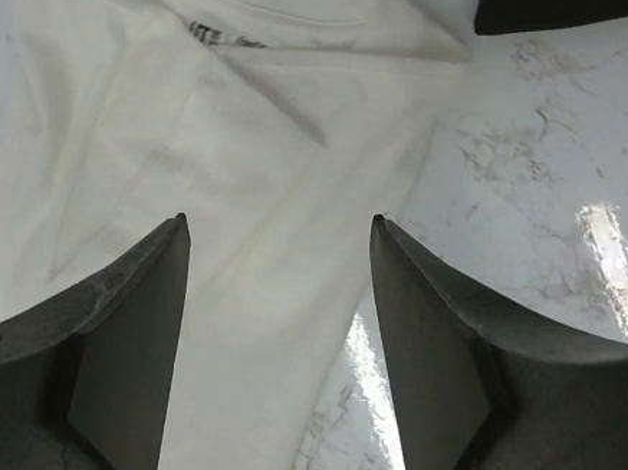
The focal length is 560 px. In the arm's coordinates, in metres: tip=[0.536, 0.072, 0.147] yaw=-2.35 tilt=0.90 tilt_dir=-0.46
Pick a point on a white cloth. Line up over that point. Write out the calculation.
White cloth: pixel (279, 131)
Going straight down, the gripper lands at: (382, 189)
Gap right in the picture ≈ -0.054 m
Gap up in the picture ≈ 0.029 m
Picture right, in the arm's axes = (cos(yaw), sin(yaw)) = (cos(-2.35), sin(-2.35)) = (-0.703, -0.711)
Picture up, in the arm's axes = (-sin(yaw), cos(yaw)) = (0.711, -0.703)
Move = gap right · picture right + gap up · picture up = -0.054 · (-0.703, -0.711) + 0.029 · (0.711, -0.703) = (0.059, 0.018) m
New position = tip + move = (0.536, 0.072) + (0.059, 0.018) = (0.595, 0.090) m
Distance to move = √(0.059² + 0.018²) = 0.062 m
Lined up before moving (within 0.02 m)? 0.062 ≥ 0.02, so no
